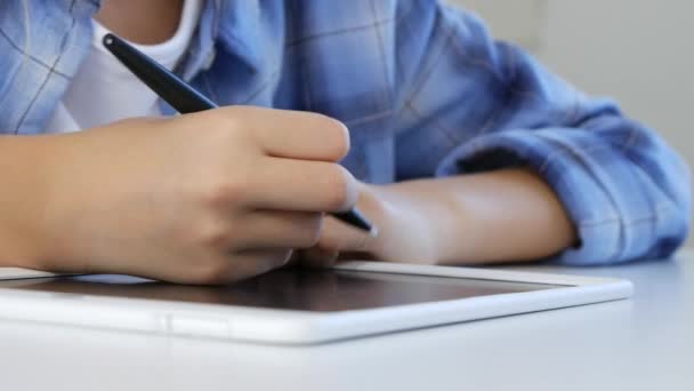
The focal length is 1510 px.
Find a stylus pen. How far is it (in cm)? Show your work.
Position in the image: (190, 101)
Endpoints: (105, 39), (377, 233)
Apparent size = √((377 − 105)² + (233 − 39)²) = 334 px
True size ≈ 13.0 cm
Depth = focal length × true size / apparent size = 1510 × 13.0 / 334 = 58.8 cm
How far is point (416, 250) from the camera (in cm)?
77.4
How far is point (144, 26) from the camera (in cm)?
82.2
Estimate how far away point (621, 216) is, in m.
0.876
